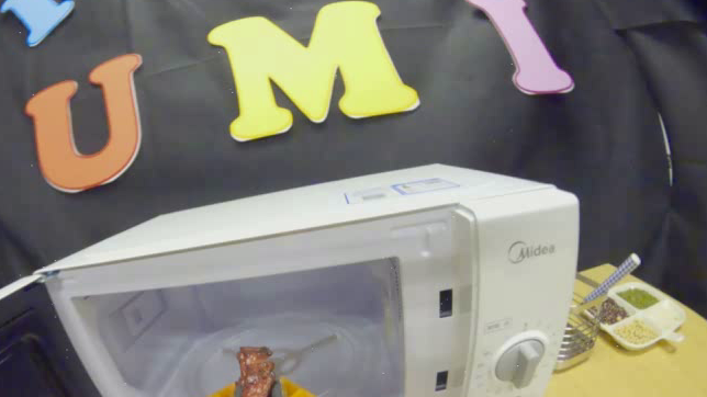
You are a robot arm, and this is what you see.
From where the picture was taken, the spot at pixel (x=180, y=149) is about 62.0 centimeters away.
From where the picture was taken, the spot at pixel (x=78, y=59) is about 55.3 centimeters away.
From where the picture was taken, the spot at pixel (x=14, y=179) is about 52.2 centimeters away.
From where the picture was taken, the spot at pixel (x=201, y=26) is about 62.2 centimeters away.
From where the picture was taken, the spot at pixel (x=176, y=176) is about 61.9 centimeters away.
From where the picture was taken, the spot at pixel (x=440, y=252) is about 22.5 centimeters away.
